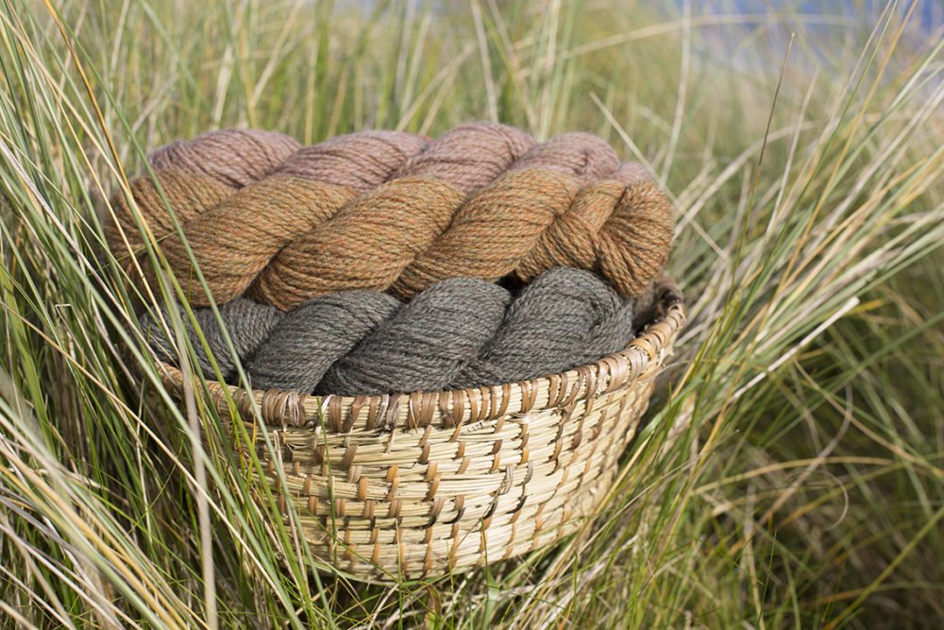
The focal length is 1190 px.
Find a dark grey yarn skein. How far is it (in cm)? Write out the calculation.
Position in the image: (421, 335)
Edge pixels: (160, 354), (629, 320)
Span in the image = √((629 − 160)² + (354 − 320)²) = 470 px
True span ≈ 22.0 cm
Depth = focal length × true span ÷ span in the image = 1190 × 22.0 ÷ 470 = 55.7 cm
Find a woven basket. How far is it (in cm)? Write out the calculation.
Position in the image: (454, 459)
Edge pixels: (280, 497), (639, 417)
Span in the image = √((639 − 280)² + (497 − 417)²) = 368 px
True span ≈ 17.5 cm
Depth = focal length × true span ÷ span in the image = 1190 × 17.5 ÷ 368 = 56.6 cm
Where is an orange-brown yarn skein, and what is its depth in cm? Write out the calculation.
Position in the image: (397, 218)
Edge pixels: (122, 214), (669, 211)
Span in the image = √((669 − 122)² + (214 − 211)²) = 547 px
True span ≈ 27.0 cm
Depth = focal length × true span ÷ span in the image = 1190 × 27.0 ÷ 547 = 58.7 cm
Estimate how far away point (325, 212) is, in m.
0.581
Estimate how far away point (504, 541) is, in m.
0.598
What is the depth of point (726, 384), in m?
0.664
